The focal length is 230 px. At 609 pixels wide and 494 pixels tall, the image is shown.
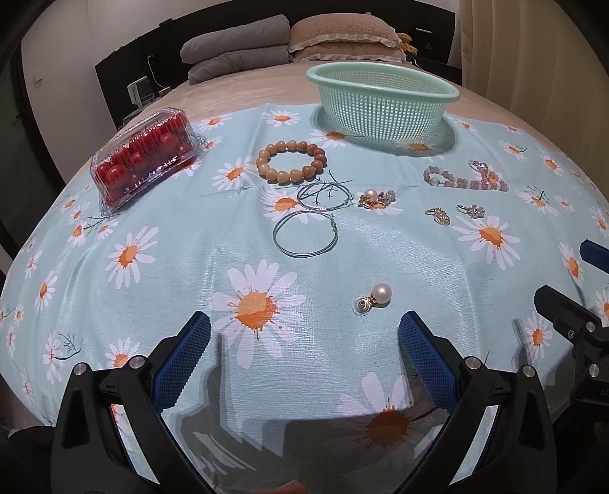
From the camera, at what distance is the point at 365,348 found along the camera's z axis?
0.113 m

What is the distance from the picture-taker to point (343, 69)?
0.980ft

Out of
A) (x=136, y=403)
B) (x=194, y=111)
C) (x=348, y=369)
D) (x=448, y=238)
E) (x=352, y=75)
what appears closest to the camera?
(x=136, y=403)

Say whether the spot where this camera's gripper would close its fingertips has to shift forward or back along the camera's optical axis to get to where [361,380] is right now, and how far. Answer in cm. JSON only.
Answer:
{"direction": "back", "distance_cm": 2.7}

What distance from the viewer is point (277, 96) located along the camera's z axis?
0.413m

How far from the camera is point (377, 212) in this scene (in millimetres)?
177

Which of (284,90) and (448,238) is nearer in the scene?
(448,238)

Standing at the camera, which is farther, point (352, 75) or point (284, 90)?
point (284, 90)

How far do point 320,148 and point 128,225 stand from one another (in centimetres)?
22.0

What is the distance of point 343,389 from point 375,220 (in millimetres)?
120

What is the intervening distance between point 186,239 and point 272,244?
0.072 m

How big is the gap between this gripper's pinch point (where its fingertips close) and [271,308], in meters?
0.018

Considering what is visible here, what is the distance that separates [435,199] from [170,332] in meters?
0.232

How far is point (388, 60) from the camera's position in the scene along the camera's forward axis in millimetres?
972

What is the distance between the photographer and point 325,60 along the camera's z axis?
0.976 metres

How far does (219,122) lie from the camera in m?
0.339

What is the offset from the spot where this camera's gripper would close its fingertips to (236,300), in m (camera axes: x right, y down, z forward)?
(-0.041, -0.003, 0.006)

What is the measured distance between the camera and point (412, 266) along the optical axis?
140 millimetres

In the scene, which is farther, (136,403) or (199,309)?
(199,309)

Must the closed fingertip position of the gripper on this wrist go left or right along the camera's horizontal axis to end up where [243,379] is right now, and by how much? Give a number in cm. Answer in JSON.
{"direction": "left", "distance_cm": 3.2}

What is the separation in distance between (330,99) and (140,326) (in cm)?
29.3

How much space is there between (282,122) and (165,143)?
165 millimetres

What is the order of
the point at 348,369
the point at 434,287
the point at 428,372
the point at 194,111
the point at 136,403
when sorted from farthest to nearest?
the point at 194,111 → the point at 434,287 → the point at 348,369 → the point at 428,372 → the point at 136,403

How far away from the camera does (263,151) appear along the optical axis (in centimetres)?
23.6

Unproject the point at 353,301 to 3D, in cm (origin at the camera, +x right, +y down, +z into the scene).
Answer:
(2.8, 3.1, 13.0)

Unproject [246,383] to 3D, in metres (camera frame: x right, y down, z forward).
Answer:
(-0.030, 0.072, 0.107)

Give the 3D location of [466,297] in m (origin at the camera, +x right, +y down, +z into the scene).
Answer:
(0.103, 0.032, 0.121)
